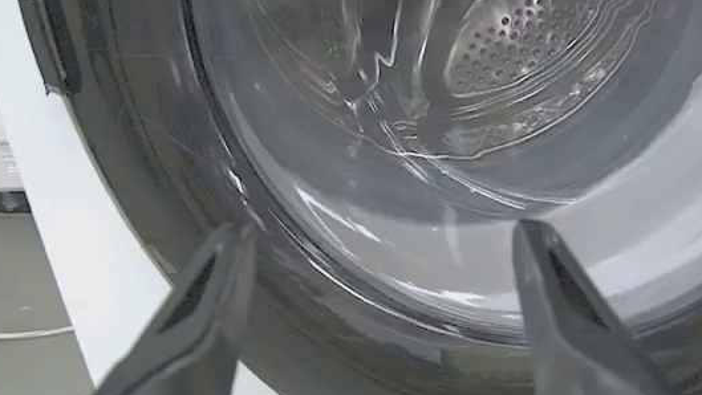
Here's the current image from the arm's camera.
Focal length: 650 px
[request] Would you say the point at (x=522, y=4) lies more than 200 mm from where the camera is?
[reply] Yes
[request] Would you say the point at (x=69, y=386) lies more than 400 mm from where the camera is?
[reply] Yes
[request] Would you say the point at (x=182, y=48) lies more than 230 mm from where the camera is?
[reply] Yes
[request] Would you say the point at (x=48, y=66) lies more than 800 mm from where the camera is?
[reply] No
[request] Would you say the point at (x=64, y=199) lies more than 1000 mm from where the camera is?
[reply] No
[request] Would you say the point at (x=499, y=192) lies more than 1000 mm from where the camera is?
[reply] No
